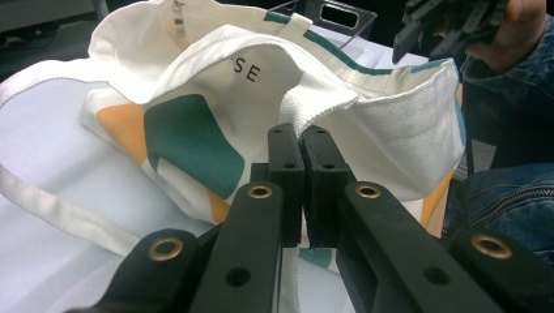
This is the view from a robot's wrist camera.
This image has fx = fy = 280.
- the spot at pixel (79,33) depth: 184.1 centimeters
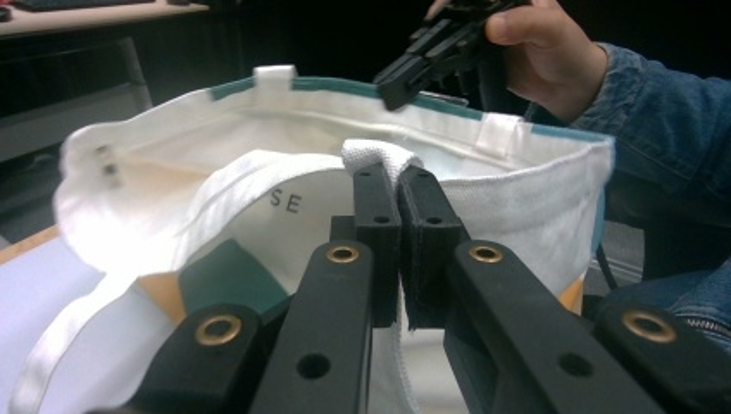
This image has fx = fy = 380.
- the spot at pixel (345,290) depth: 6.6 centimeters
